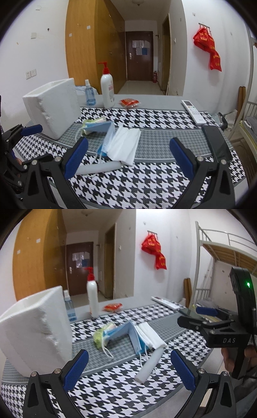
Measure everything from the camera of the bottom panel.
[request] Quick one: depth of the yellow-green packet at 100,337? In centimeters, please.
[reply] The distance between the lens and the yellow-green packet at 100,337 is 24.3 centimetres.
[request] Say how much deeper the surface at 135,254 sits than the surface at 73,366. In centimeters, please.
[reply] With the surface at 73,366 set to zero depth, the surface at 135,254 sits at 111.1 centimetres.
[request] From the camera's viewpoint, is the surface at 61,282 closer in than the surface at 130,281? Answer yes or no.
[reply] no
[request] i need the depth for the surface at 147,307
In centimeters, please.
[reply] From the viewpoint of this photo, the surface at 147,307 is 48.5 centimetres away.
